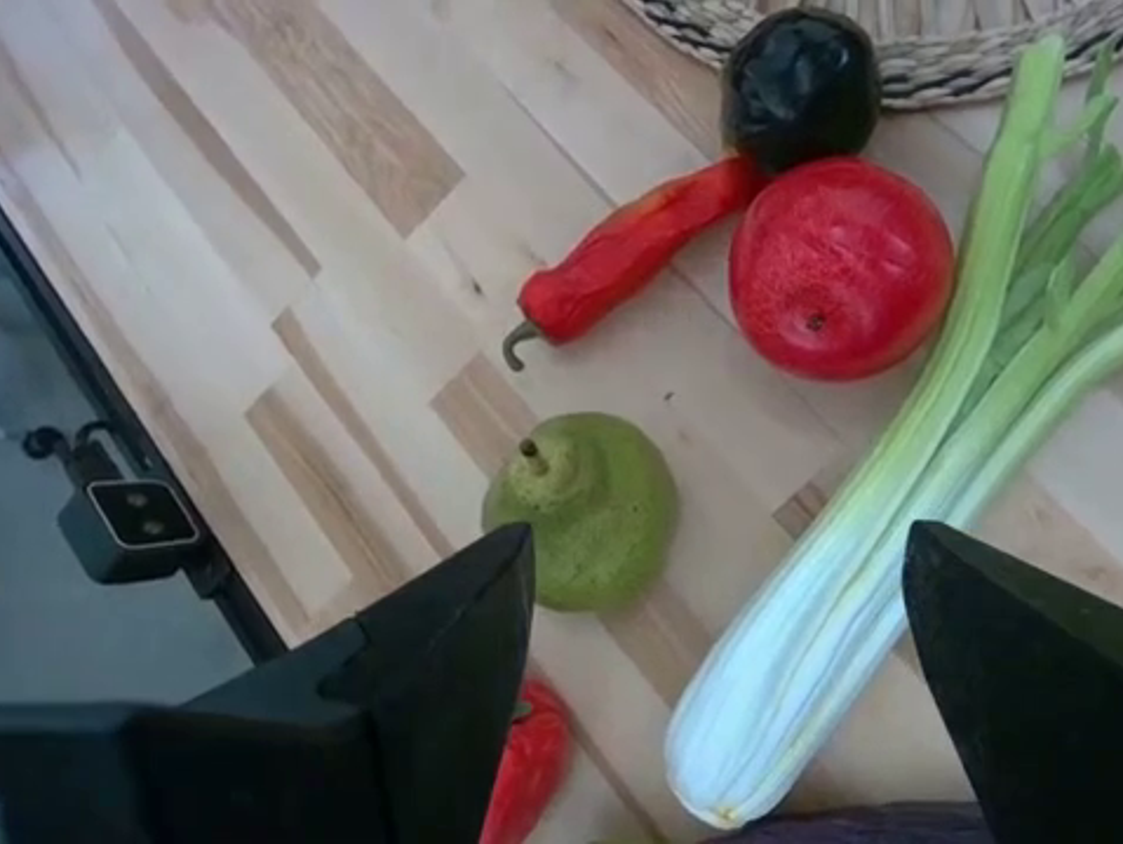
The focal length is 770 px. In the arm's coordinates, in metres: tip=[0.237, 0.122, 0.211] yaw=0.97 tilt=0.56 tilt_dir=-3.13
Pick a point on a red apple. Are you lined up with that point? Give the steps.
Red apple: pixel (839, 264)
Going straight down, the gripper lands at: (851, 514)
Error right in the image ≈ 0.003 m
Error up in the image ≈ 0.083 m
Image right, in the arm's axes = (cos(yaw), sin(yaw)) = (cos(0.97), sin(0.97)) = (0.565, 0.825)
Image up, in the arm's axes = (-sin(yaw), cos(yaw)) = (-0.825, 0.565)
Move = error right * image right + error up * image up = 0.003 * (0.565, 0.825) + 0.083 * (-0.825, 0.565) = (-0.067, 0.049) m
Target = tip + move = (0.237, 0.122) + (-0.067, 0.049) = (0.170, 0.171) m
Distance to move = sqrt((-0.067)^2 + 0.049^2) = 0.083 m
Lined up (within 0.02 m)? 0.083 >= 0.02, so no
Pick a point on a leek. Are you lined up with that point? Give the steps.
Leek: pixel (1053, 323)
Going straight down, the gripper lands at: (851, 514)
Error right in the image ≈ 0.071 m
Error up in the image ≈ 0.067 m
Image right, in the arm's axes = (cos(yaw), sin(yaw)) = (cos(0.97), sin(0.97)) = (0.565, 0.825)
Image up, in the arm's axes = (-sin(yaw), cos(yaw)) = (-0.825, 0.565)
Move = error right * image right + error up * image up = 0.071 * (0.565, 0.825) + 0.067 * (-0.825, 0.565) = (-0.015, 0.096) m
Target = tip + move = (0.237, 0.122) + (-0.015, 0.096) = (0.222, 0.218) m
Distance to move = sqrt((-0.015)^2 + 0.096^2) = 0.097 m
Lined up (within 0.02 m)? 0.097 >= 0.02, so no
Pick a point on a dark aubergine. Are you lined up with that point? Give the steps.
Dark aubergine: pixel (802, 64)
Going straight down, the gripper lands at: (851, 514)
Error right in the image ≈ -0.012 m
Error up in the image ≈ 0.165 m
Image right, in the arm's axes = (cos(yaw), sin(yaw)) = (cos(0.97), sin(0.97)) = (0.565, 0.825)
Image up, in the arm's axes = (-sin(yaw), cos(yaw)) = (-0.825, 0.565)
Move = error right * image right + error up * image up = -0.012 * (0.565, 0.825) + 0.165 * (-0.825, 0.565) = (-0.143, 0.083) m
Target = tip + move = (0.237, 0.122) + (-0.143, 0.083) = (0.094, 0.205) m
Distance to move = sqrt((-0.143)^2 + 0.083^2) = 0.165 m
Lined up (within 0.02 m)? 0.165 >= 0.02, so no
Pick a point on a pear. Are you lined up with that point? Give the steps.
Pear: pixel (583, 483)
Going straight down, the gripper lands at: (851, 514)
Error right in the image ≈ -0.085 m
Error up in the image ≈ 0.011 m
Image right, in the arm's axes = (cos(yaw), sin(yaw)) = (cos(0.97), sin(0.97)) = (0.565, 0.825)
Image up, in the arm's axes = (-sin(yaw), cos(yaw)) = (-0.825, 0.565)
Move = error right * image right + error up * image up = -0.085 * (0.565, 0.825) + 0.011 * (-0.825, 0.565) = (-0.057, -0.064) m
Target = tip + move = (0.237, 0.122) + (-0.057, -0.064) = (0.180, 0.058) m
Distance to move = sqrt((-0.057)^2 + (-0.064)^2) = 0.086 m
Lined up (within 0.02 m)? 0.086 >= 0.02, so no
